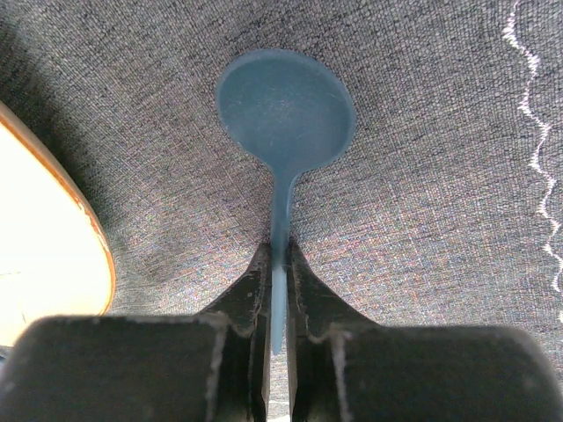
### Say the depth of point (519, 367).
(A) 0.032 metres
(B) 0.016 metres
A

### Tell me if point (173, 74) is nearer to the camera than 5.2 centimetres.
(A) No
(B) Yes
A

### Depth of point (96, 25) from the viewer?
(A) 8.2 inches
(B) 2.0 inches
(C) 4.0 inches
C

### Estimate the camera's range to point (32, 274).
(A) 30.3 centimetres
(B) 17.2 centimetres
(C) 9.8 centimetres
B

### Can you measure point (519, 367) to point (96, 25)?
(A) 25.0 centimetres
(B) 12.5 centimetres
B

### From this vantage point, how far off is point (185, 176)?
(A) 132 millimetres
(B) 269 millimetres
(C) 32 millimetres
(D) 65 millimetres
A

